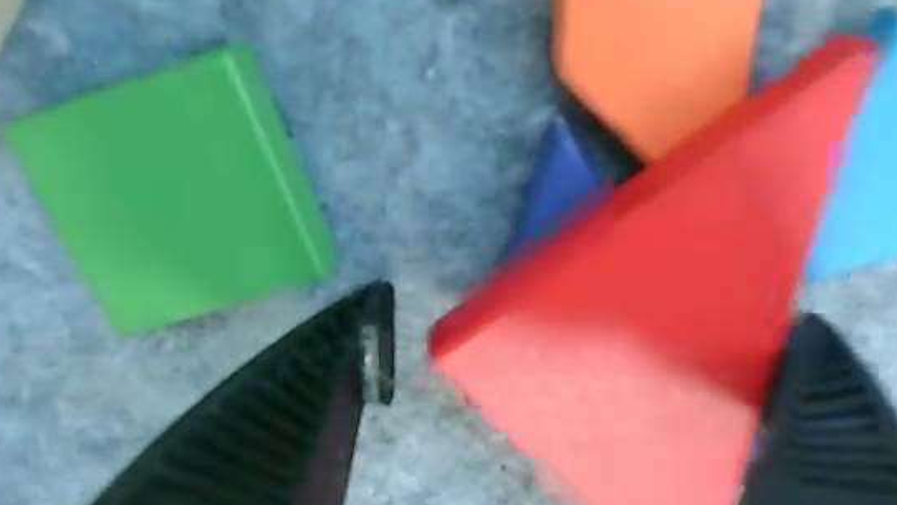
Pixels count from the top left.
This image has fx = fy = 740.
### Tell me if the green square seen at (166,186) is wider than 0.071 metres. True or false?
false

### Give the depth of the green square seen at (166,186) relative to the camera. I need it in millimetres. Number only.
103

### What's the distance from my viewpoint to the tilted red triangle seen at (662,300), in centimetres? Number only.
10.0

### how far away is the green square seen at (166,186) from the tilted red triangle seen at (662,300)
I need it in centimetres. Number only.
6.9

